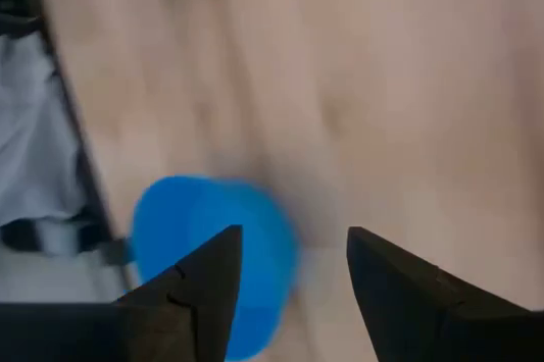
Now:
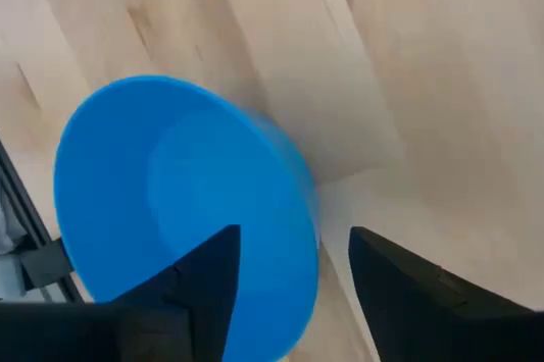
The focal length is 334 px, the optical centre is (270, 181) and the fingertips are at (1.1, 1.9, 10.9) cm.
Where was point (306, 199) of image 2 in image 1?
[290, 252]
